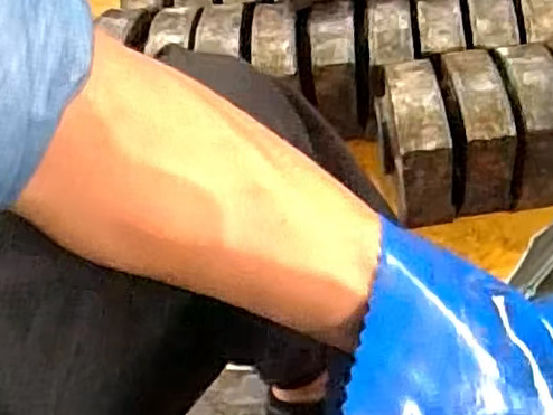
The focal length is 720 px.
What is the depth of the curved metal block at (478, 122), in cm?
93.6
